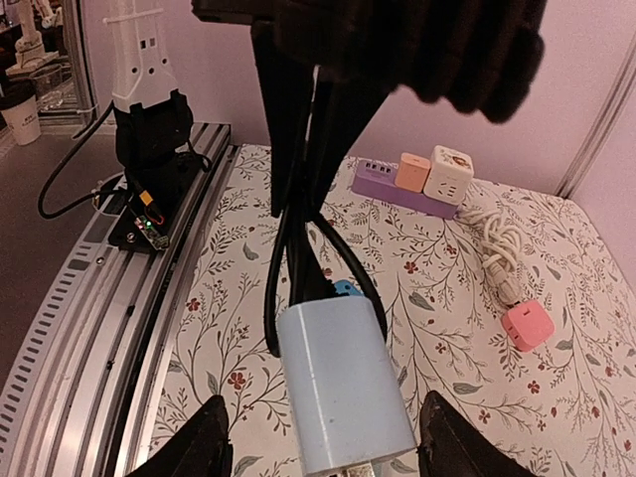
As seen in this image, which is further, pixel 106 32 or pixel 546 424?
pixel 106 32

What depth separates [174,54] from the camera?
48.5 centimetres

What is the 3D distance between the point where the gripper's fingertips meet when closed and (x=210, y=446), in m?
0.035

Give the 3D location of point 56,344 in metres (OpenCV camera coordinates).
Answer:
(-0.265, 0.108, 0.258)

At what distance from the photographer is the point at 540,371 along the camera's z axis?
0.312m

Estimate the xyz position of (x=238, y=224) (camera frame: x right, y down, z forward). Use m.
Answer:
(-0.100, -0.015, 0.413)

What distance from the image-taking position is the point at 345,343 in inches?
3.05

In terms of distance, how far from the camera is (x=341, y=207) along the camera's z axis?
0.462 meters

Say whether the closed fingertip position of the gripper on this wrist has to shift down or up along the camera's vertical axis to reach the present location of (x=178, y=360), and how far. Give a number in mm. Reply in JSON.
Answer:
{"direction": "down", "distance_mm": 62}

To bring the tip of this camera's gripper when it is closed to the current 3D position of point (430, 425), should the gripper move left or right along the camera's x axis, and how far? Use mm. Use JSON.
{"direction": "right", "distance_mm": 31}

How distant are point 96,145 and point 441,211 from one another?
585mm

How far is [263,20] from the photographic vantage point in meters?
0.087

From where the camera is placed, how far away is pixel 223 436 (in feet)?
0.286

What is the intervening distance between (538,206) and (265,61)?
2.058ft

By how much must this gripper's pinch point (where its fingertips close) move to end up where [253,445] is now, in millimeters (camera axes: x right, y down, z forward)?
(-55, 119, 145)

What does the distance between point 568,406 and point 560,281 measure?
0.203 metres

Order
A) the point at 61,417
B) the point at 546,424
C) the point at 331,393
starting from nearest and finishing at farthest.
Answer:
the point at 331,393 → the point at 61,417 → the point at 546,424

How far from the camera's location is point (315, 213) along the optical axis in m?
0.136

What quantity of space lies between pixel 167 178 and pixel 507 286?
431 mm

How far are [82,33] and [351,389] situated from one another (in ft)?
2.248

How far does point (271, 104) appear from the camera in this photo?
0.348 ft

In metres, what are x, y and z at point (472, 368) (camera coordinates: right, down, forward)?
(0.160, 0.138, 0.312)

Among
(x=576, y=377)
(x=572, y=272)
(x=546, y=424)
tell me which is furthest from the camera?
(x=572, y=272)

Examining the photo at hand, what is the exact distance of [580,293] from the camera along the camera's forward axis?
1.331 ft

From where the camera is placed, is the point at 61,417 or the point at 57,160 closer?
the point at 61,417

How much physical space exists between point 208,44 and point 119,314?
434 mm

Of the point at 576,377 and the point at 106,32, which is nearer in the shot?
the point at 576,377
